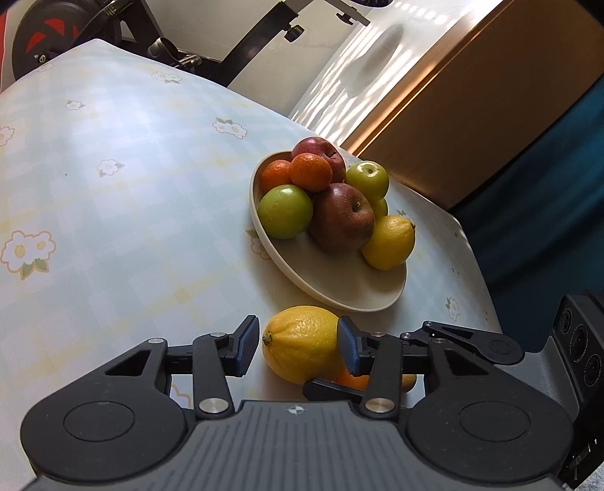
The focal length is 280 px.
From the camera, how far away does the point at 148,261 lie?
181 mm

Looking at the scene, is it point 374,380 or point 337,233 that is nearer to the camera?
point 374,380

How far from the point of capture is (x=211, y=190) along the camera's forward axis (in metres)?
0.25

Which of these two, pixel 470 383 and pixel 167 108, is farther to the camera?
pixel 167 108

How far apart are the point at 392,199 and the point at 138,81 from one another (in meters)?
0.43

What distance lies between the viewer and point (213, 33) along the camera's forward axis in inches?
28.23

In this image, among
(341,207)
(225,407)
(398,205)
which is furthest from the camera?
(398,205)

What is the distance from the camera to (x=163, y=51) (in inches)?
15.89

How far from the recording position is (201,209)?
230mm

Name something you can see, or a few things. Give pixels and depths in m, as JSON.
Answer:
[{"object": "big loose yellow lemon", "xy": [302, 344], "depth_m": 0.150}]

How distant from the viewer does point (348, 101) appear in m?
0.61

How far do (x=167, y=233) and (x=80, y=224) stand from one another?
71 mm

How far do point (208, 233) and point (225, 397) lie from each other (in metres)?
0.17

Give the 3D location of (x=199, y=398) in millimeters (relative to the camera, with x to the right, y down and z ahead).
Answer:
(-25, 37, 63)

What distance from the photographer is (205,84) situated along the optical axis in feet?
1.14

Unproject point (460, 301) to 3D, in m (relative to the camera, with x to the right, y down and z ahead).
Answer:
(0.271, 0.076, 0.409)

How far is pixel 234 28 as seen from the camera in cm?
71.4

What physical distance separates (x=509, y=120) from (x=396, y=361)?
1.976 ft
